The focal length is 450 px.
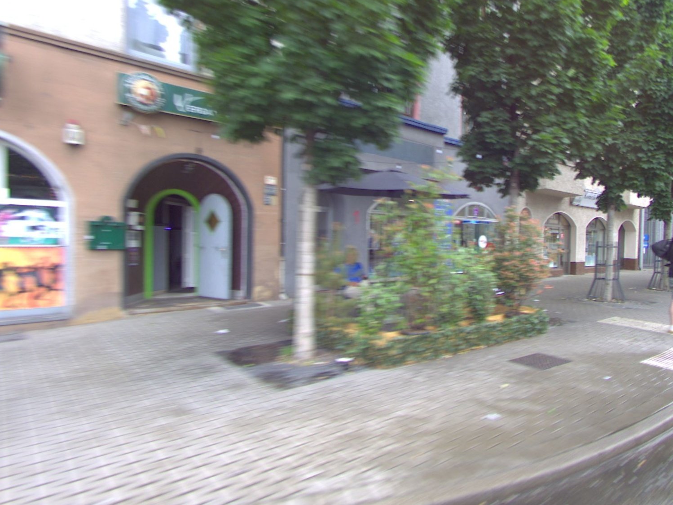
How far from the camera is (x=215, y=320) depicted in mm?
7441

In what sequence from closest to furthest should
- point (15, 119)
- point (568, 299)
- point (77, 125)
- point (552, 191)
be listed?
point (15, 119) < point (77, 125) < point (568, 299) < point (552, 191)

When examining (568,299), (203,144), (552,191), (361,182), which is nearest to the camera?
(361,182)

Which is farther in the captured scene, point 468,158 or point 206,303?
point 206,303

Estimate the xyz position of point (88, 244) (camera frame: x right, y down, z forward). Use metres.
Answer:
(-4.03, -0.12, 7.59)

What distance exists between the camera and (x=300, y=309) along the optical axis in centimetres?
550

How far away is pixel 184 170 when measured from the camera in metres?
8.96

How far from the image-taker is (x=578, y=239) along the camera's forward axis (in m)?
18.1

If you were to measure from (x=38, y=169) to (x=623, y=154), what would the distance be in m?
11.7

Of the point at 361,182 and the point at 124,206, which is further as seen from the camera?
the point at 124,206

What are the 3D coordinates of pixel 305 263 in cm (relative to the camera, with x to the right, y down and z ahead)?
(-37, 13, 543)

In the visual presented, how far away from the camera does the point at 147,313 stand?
8.07 m

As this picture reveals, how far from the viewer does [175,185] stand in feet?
30.6

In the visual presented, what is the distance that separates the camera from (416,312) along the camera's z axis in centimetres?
569

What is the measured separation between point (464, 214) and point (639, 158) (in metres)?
4.72

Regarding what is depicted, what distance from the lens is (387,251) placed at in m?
5.56

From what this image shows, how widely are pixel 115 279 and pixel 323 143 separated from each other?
15.9 ft

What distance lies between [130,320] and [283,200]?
3.78 m

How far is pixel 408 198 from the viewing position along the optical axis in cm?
567

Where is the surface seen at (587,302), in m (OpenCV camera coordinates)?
(5.87, 1.12, 10.05)

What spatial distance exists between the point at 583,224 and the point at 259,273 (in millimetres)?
15015

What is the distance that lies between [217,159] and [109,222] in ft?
7.25
